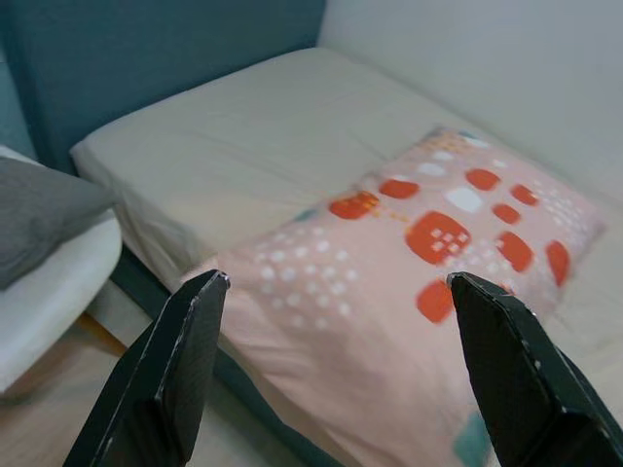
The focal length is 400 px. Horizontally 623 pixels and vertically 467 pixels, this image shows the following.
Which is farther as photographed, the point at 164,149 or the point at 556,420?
the point at 164,149

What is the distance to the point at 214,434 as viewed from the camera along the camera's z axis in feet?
2.743

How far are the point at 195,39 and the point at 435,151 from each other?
59.7 centimetres

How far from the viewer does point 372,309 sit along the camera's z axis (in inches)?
16.79

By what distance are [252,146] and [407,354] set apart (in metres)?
0.599

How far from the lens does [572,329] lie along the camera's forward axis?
68.6 cm

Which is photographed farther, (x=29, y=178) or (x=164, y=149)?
(x=164, y=149)

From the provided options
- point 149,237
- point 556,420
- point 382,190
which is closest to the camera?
point 556,420

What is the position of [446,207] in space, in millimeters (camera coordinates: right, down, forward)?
(180, -31, 530)

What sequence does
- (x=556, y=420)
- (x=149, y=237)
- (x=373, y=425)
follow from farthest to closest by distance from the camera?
(x=149, y=237) > (x=373, y=425) > (x=556, y=420)

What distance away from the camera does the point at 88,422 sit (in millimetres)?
66

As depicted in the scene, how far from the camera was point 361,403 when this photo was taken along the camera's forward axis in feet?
1.391

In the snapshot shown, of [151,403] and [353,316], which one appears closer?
[151,403]

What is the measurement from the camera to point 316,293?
440 millimetres

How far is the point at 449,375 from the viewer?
403 mm

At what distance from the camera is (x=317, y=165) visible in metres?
0.862

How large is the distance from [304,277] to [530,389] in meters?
0.378

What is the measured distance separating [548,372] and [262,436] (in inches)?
35.41

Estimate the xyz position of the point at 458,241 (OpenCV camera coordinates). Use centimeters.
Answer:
(18.2, 1.3, 48.9)

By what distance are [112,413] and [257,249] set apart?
407mm

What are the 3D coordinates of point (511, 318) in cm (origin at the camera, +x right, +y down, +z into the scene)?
(4.1, 1.8, 8.1)

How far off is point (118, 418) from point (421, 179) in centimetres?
56.3

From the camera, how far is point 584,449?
6.7cm
